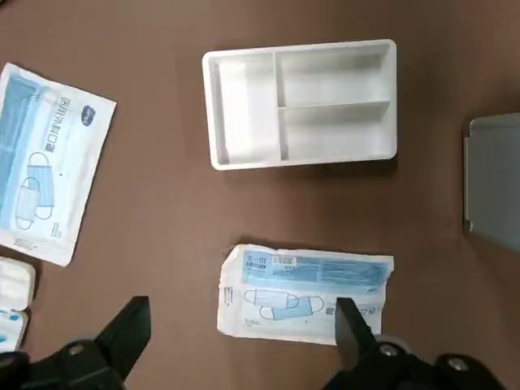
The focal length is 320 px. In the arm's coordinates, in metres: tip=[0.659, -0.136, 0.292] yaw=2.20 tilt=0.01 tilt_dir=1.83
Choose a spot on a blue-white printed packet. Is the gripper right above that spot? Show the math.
Blue-white printed packet: pixel (277, 294)
Spot straight below the gripper: (256, 208)
Gap right in the image ~ 0.030 m
Gap up in the image ~ -0.122 m
Image right, in the arm's axes = (cos(yaw), sin(yaw)) = (cos(2.20), sin(2.20)) = (-0.589, 0.808)
Image up, in the arm's axes = (-sin(yaw), cos(yaw)) = (-0.808, -0.589)
Move = gap right * image right + gap up * image up = 0.030 * (-0.589, 0.808) + (-0.122) * (-0.808, -0.589) = (0.081, 0.096) m
Goal = tip + move = (0.659, -0.136) + (0.081, 0.096) = (0.740, -0.040) m
Length of the move = sqrt(0.081**2 + 0.096**2) = 0.126 m
Lined up (within 0.02 m)? 0.126 >= 0.02, so no
